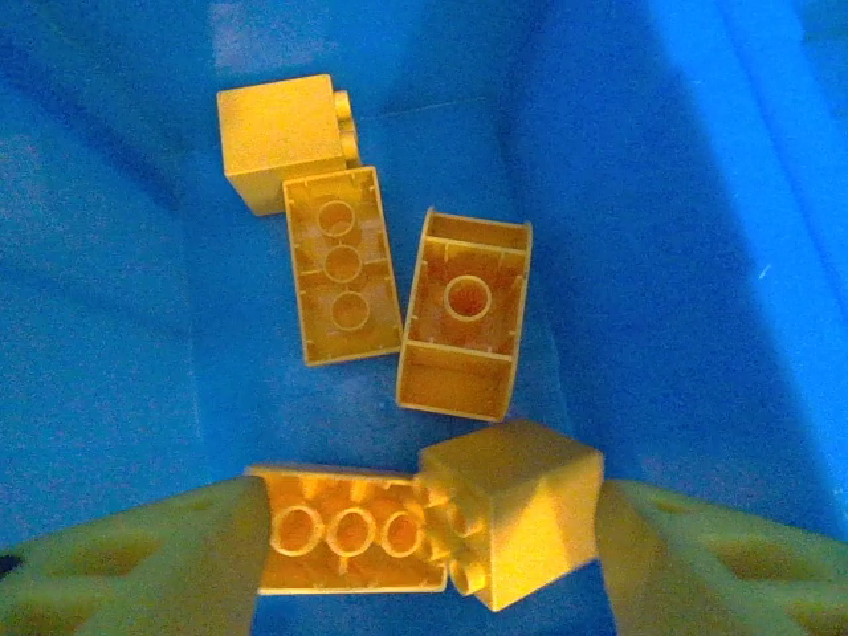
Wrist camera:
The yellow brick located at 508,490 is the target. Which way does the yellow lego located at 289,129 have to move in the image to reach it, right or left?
Right
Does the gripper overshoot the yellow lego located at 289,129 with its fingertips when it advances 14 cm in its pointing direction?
Yep
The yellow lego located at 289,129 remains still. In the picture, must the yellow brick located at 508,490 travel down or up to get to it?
Up
